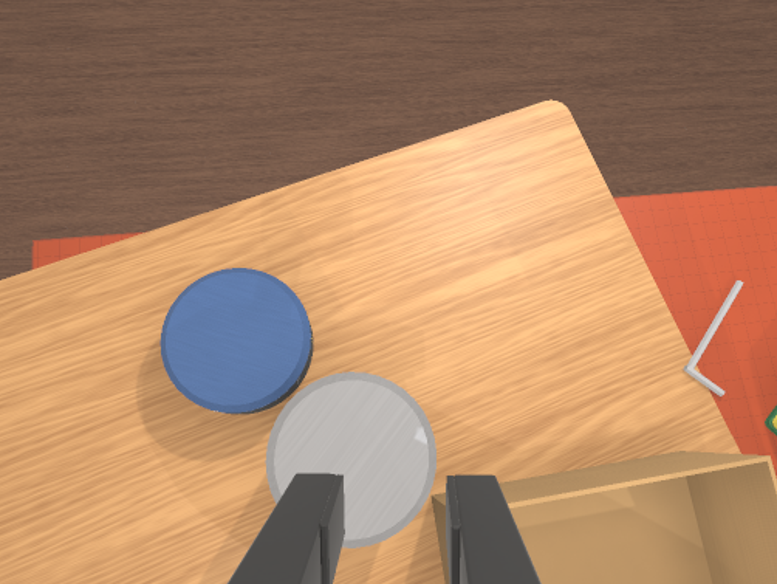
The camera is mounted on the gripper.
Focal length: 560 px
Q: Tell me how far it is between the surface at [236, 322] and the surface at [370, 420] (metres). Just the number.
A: 0.120
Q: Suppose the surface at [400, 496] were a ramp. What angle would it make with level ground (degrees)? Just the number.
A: 0
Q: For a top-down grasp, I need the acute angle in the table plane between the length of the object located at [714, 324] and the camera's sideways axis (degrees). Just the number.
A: 54
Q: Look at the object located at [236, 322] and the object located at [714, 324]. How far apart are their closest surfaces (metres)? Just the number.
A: 0.247
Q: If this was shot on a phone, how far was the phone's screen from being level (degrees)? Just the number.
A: 15
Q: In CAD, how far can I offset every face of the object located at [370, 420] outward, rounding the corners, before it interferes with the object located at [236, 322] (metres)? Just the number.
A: 0.013
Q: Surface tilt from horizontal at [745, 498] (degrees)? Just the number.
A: 90
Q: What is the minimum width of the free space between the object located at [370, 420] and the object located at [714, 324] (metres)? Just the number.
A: 0.191
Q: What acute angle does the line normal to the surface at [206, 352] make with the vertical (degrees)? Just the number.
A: 0
